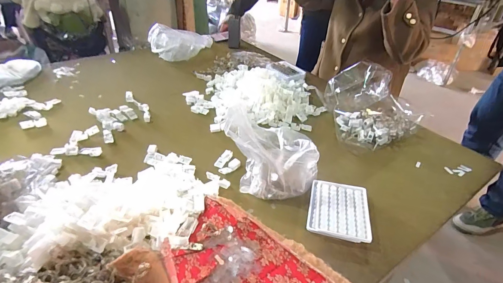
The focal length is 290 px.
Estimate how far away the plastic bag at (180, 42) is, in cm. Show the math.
Opposite edges: (148, 32), (210, 47)
Actual span ≈ 25.6 cm
Span in pixels = sqrt((210 - 148)^2 + (47 - 32)^2) = 64 px
Distance = focal length * actual span / span in pixels = 290 * 25.6 / 64 = 116.0 cm
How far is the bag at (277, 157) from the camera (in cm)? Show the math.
Opposite edges: (229, 108), (306, 191)
Actual span ≈ 22.9 cm
Span in pixels = sqrt((306 - 229)^2 + (191 - 108)^2) = 113 px
Distance = focal length * actual span / span in pixels = 290 * 22.9 / 113 = 58.8 cm
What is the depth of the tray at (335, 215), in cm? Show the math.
Opposite edges: (306, 222), (370, 222)
Actual span ≈ 12.2 cm
Span in pixels = 370 - 306 = 64 px
Distance = focal length * actual span / span in pixels = 290 * 12.2 / 64 = 55.3 cm
